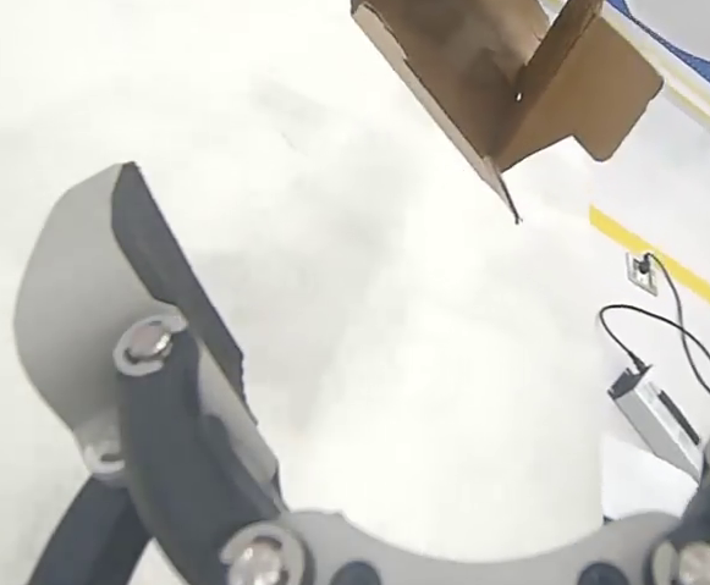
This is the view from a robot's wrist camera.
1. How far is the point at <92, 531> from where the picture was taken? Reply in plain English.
The depth of the point at <92, 531> is 87 mm.
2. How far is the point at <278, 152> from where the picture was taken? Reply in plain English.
The depth of the point at <278, 152> is 425 mm.
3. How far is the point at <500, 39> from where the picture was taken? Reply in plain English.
The depth of the point at <500, 39> is 244 mm.
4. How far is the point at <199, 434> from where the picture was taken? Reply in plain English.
The depth of the point at <199, 434> is 81 mm.
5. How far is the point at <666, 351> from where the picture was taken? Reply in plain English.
The depth of the point at <666, 351> is 1566 mm.
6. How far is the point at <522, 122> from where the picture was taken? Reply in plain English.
The depth of the point at <522, 122> is 196 mm.
